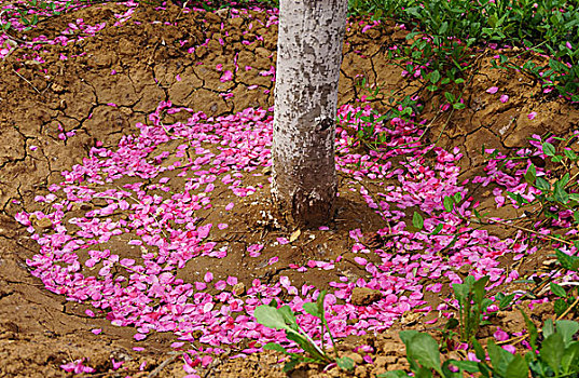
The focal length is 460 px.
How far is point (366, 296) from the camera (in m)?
2.244
